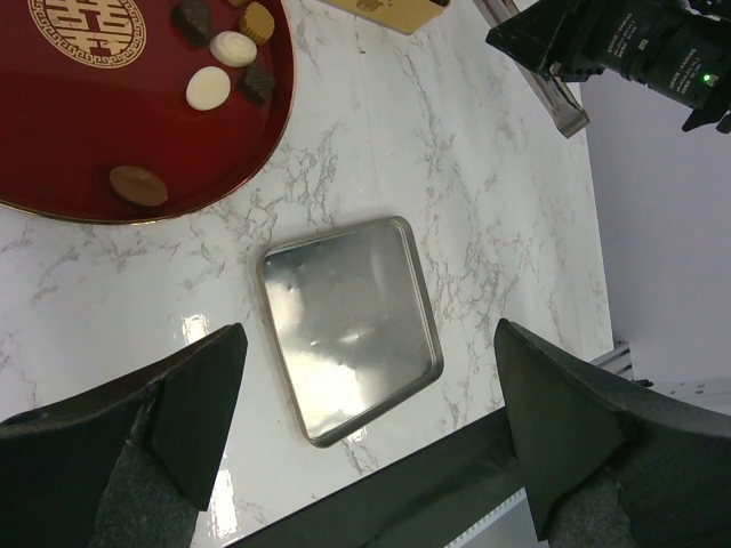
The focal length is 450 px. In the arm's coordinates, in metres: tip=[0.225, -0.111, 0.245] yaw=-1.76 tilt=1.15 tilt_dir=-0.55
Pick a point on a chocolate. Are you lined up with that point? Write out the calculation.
Chocolate: at (199, 19)
Spot straight below the gripper: (176, 338)
Error right in the picture ≈ -0.004 m
Error up in the picture ≈ 0.246 m
Picture right, in the arm's axes = (cos(yaw), sin(yaw)) = (cos(-1.76), sin(-1.76)) = (-0.188, -0.982)
Picture up, in the arm's axes = (-sin(yaw), cos(yaw)) = (0.982, -0.188)
Move = error right × picture right + error up × picture up = -0.004 × (-0.188, -0.982) + 0.246 × (0.982, -0.188) = (0.242, -0.042) m
Goal = tip + move = (0.225, -0.111) + (0.242, -0.042) = (0.467, -0.153) m
Length of the move = √(0.242² + (-0.042)²) = 0.246 m
Lined up (within 0.02 m)? 0.246 ≥ 0.02, so no
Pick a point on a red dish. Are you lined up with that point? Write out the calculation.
Red dish: at (82, 117)
Spot straight below the gripper: (176, 338)
Error right in the picture ≈ -0.073 m
Error up in the picture ≈ 0.150 m
Picture right, in the arm's axes = (cos(yaw), sin(yaw)) = (cos(-1.76), sin(-1.76)) = (-0.188, -0.982)
Picture up, in the arm's axes = (-sin(yaw), cos(yaw)) = (0.982, -0.188)
Move = error right × picture right + error up × picture up = -0.073 × (-0.188, -0.982) + 0.150 × (0.982, -0.188) = (0.161, 0.043) m
Goal = tip + move = (0.225, -0.111) + (0.161, 0.043) = (0.386, -0.068) m
Length of the move = √(0.161² + 0.043²) = 0.167 m
Lined up (within 0.02 m)? 0.167 ≥ 0.02, so no
